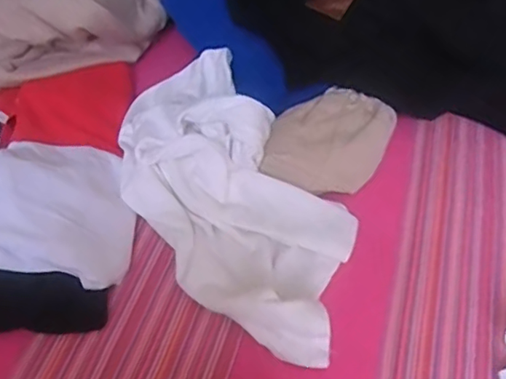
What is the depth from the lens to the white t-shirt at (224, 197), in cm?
55.9
